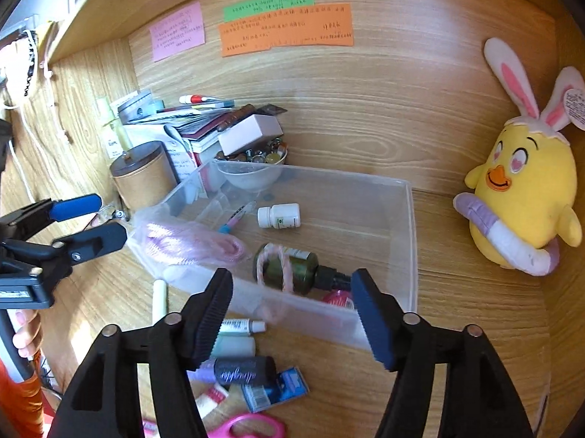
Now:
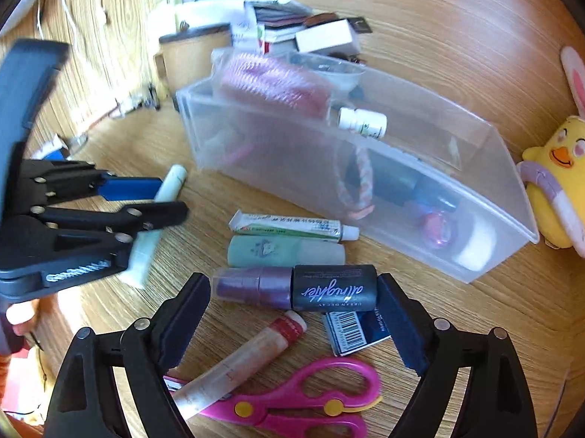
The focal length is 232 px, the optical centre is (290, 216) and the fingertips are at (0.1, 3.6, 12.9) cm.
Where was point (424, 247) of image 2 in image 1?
[330, 326]
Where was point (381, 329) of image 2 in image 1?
[287, 392]
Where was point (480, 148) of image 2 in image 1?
[397, 209]
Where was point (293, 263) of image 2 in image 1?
[216, 357]
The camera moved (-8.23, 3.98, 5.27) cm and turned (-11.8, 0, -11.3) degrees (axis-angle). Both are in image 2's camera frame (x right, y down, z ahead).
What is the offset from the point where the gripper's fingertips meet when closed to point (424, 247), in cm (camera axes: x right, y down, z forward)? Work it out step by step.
Match in image 1: (330, 326)
Lens distortion: too large to triangulate
Estimated depth ≈ 13.5 cm
Right of the camera ≈ 9.0 cm
Down from the camera ≈ 2.1 cm
From the fingertips = (right, down, depth) - fingertips = (9.0, 2.1, 13.5) - (0.1, 3.6, 12.9) = (8.9, -1.5, 0.6) cm
Would closing now pinch that exact spot? no
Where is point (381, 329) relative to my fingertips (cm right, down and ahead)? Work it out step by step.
Match in image 1: (287, 392)
Lens distortion: too large to triangulate
Estimated depth ≈ 11.3 cm
Right of the camera ≈ 5.2 cm
Down from the camera ≈ 6.4 cm
From the fingertips = (right, down, depth) - fingertips = (5.2, 6.4, 11.3) - (0.1, 3.6, 12.9) = (5.1, 2.8, -1.6) cm
Would closing now pinch that exact spot? no
